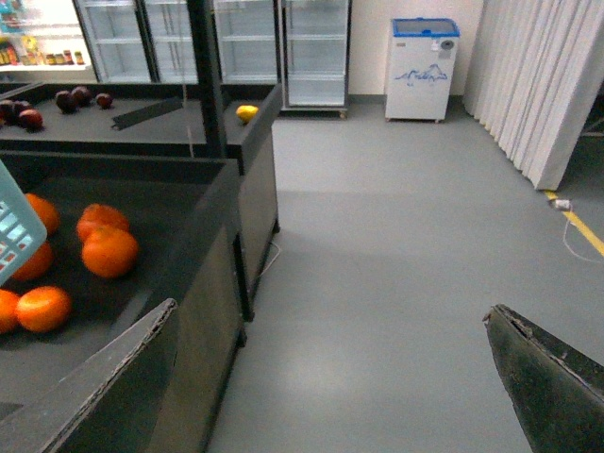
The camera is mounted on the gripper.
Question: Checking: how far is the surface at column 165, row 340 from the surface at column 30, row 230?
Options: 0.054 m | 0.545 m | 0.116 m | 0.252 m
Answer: 0.545 m

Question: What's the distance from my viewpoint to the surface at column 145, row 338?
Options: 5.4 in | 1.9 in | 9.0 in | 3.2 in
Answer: 3.2 in

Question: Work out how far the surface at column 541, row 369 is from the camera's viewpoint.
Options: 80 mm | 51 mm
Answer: 80 mm

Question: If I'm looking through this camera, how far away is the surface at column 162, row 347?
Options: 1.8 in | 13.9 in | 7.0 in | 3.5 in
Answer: 3.5 in

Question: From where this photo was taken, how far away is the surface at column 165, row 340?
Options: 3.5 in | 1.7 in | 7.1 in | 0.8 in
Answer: 3.5 in

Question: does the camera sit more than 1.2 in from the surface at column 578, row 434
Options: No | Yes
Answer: Yes

